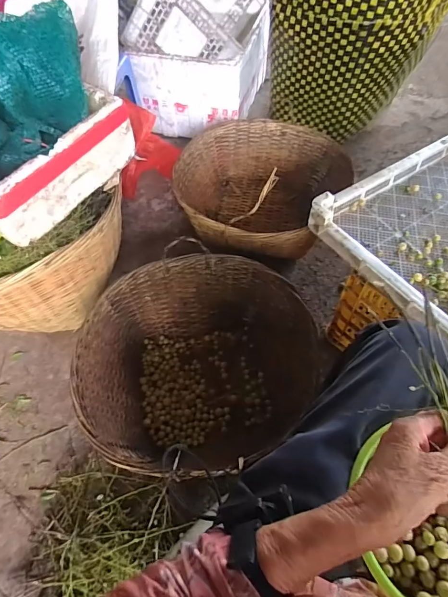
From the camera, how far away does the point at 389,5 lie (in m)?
1.166

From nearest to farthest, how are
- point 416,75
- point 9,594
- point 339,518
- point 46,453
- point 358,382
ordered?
point 339,518
point 358,382
point 9,594
point 46,453
point 416,75

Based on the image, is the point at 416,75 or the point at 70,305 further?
the point at 416,75

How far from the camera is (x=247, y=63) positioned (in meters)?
1.503

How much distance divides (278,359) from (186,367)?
0.241 meters

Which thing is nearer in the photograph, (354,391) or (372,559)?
(372,559)

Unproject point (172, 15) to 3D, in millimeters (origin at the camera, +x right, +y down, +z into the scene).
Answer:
(-181, -996, 1319)

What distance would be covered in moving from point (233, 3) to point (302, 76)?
2.177 feet

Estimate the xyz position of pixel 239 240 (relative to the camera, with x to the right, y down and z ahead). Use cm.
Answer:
(4.3, -16.7, 107.1)

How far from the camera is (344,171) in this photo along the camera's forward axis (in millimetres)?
1270

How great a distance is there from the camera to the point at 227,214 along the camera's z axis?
1.317 meters

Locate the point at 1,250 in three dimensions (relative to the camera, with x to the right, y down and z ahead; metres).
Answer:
(-0.445, -0.096, 0.740)

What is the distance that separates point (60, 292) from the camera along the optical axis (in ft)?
2.823

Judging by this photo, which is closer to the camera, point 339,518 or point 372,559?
point 339,518

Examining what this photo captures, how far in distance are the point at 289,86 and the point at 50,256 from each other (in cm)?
120.2

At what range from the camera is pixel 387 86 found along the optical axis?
1.455 metres

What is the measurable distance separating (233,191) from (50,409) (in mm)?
967

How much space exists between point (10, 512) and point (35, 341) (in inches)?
16.74

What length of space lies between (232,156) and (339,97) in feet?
1.514

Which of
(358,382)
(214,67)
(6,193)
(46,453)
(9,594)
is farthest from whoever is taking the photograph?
(214,67)

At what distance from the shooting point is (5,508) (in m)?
0.823

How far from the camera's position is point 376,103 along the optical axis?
1517mm

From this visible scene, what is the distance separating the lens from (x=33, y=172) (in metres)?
0.609
